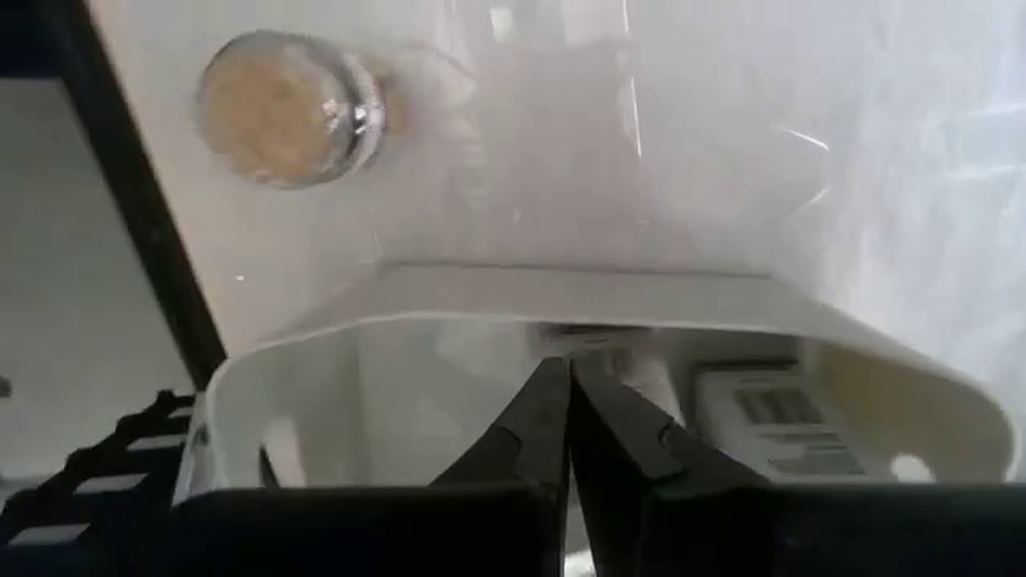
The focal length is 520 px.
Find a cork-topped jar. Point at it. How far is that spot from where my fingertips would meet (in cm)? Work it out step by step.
Where the fingertips would meet: pixel (570, 379), depth ≈ 10.9 cm
Cork-topped jar: pixel (289, 109), depth ≈ 13.1 cm
Ahead = object depth − fingertip depth = 13.1 − 10.9 = 2.2 cm
Right of the fingertips ≈ -6.9 cm
Down from the fingertips ≈ -6.4 cm
Distance = √(ahead² + right² + down²) = √(2.2² + (-6.9)² + (-6.4)²) = 9.7 cm
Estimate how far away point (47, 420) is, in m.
1.32
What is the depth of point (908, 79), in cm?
16.8
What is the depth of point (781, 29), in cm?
16.7
